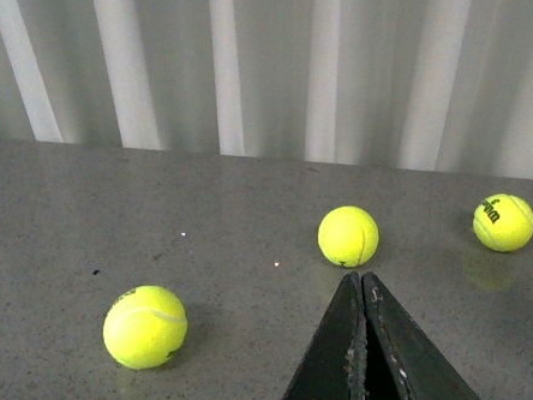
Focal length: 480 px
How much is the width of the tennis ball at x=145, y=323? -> approx. 0.07m
